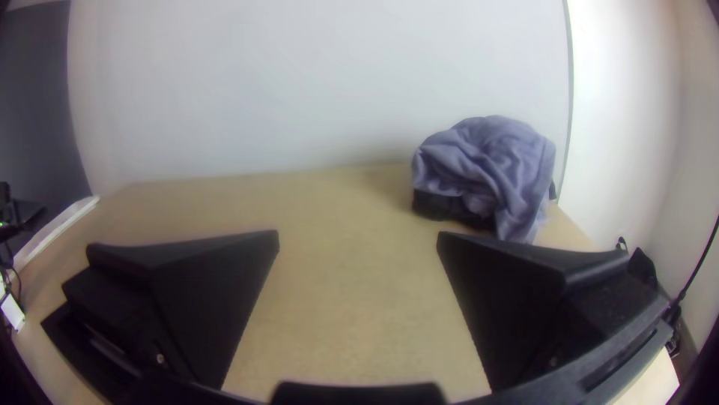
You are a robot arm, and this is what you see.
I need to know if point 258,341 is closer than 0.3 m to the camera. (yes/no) yes
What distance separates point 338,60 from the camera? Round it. approximately 0.60 m
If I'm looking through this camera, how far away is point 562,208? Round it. approximately 0.69 m
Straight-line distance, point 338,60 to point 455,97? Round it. approximately 0.31 m
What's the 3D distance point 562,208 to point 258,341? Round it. approximately 0.95 m
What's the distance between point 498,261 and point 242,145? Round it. approximately 0.76 m
